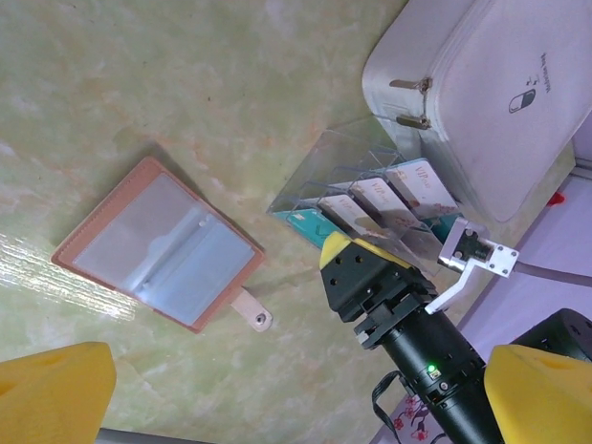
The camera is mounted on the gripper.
Depth estimate for the spot at pixel (429, 76), please. Use cm. Reply in plain English. Answer: Measured from the camera, the spot at pixel (429, 76) is 30.1cm away.
If I'm looking through this camera, how far away is the spot at pixel (545, 28)? Use cm. Reply in plain English. Answer: The depth of the spot at pixel (545, 28) is 34.8cm.
How far away does the spot at pixel (480, 369) sit from the point where this was shot? Use cm. Reply in plain English. Answer: In camera coordinates, the spot at pixel (480, 369) has a depth of 27.1cm.
depth from camera for the spot at pixel (148, 292)
Use cm. Reply in plain English. Answer: Measured from the camera, the spot at pixel (148, 292) is 32.5cm away.
